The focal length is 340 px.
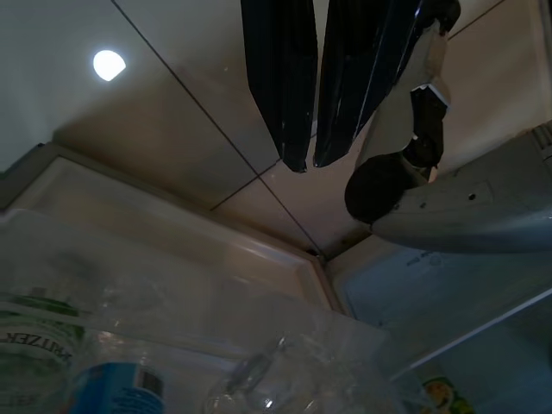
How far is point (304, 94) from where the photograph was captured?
0.077 meters

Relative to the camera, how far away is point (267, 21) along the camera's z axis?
6.6 centimetres

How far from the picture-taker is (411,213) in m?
0.356

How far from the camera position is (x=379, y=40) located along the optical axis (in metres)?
0.068

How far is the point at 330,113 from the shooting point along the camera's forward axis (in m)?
0.083

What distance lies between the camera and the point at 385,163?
1.352ft

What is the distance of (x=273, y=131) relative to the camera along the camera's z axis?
8.8cm

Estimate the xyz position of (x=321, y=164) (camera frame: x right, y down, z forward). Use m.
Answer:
(0.012, -0.013, 0.095)

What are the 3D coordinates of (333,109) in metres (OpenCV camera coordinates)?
(0.013, -0.025, 0.081)

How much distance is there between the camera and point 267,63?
0.235ft

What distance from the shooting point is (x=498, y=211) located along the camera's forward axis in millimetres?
281

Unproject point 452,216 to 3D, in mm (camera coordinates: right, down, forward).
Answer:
(162, 4, 315)
